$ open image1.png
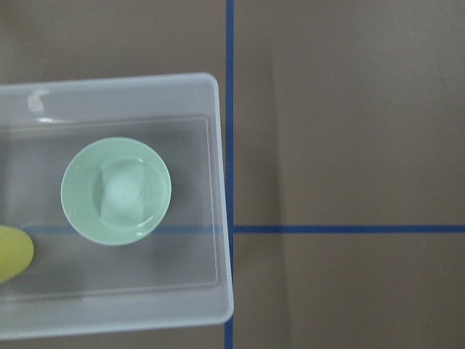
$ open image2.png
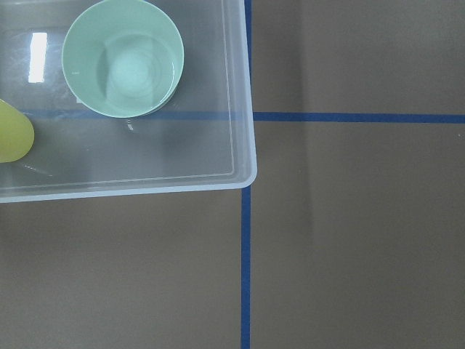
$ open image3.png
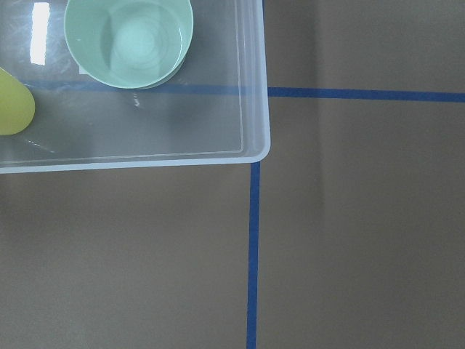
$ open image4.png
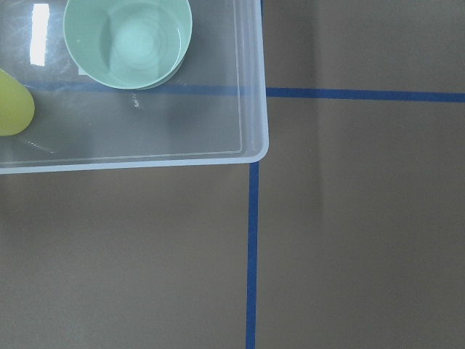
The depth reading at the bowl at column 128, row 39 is 35.4 cm.
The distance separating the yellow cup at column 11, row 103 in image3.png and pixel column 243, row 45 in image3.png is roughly 23.0 cm.
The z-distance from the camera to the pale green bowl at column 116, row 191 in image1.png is 41.2 cm.
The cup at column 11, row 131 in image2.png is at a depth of 32.4 cm.
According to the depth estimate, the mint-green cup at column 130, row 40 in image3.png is 35.3 cm from the camera.
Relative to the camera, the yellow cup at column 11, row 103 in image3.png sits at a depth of 30.8 cm.
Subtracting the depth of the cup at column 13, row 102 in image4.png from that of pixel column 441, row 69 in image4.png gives 4.8 cm.
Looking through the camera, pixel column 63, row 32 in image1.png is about 43.8 cm away.
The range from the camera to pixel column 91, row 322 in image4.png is 35.0 cm.
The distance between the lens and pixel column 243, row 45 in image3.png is 35.6 cm.
